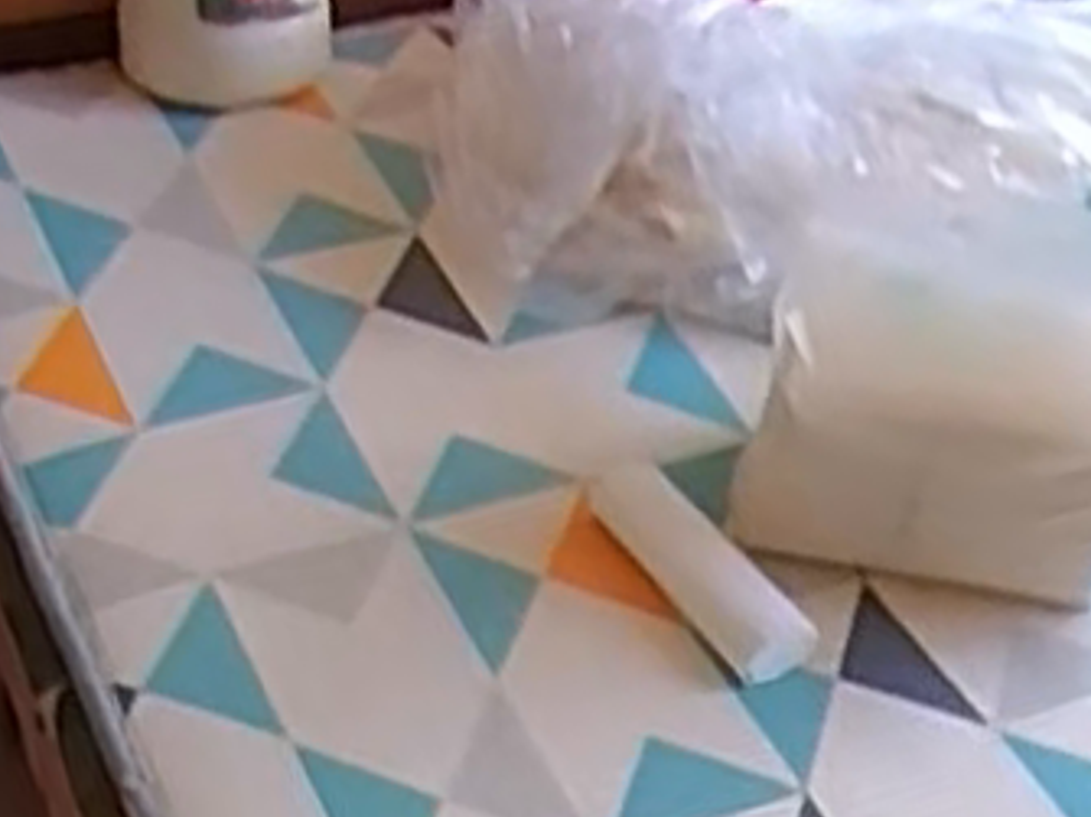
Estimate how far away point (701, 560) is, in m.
1.37
